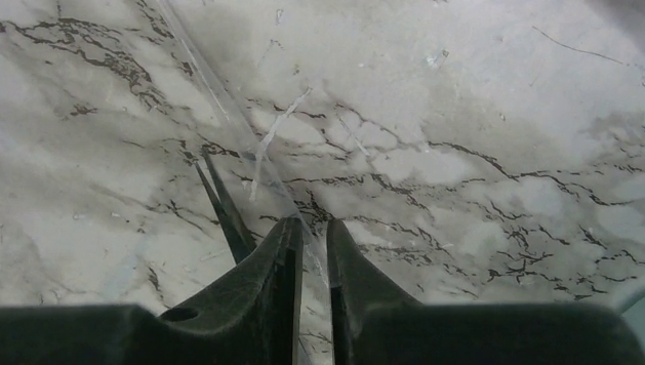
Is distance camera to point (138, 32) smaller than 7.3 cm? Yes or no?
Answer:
no
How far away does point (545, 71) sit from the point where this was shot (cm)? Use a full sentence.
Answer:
From the viewpoint of this photo, point (545, 71) is 14.4 cm away.
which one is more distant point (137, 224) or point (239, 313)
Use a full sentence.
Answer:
Checking point (137, 224) against point (239, 313), the farther from the camera turns out to be point (137, 224).
